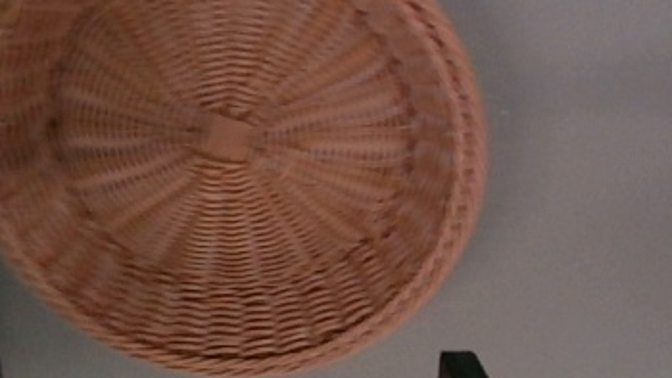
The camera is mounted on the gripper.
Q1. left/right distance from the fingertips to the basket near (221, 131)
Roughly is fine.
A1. 0.05 meters left

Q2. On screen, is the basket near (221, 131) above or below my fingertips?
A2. above

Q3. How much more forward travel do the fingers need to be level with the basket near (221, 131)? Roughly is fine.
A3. 0.29 meters

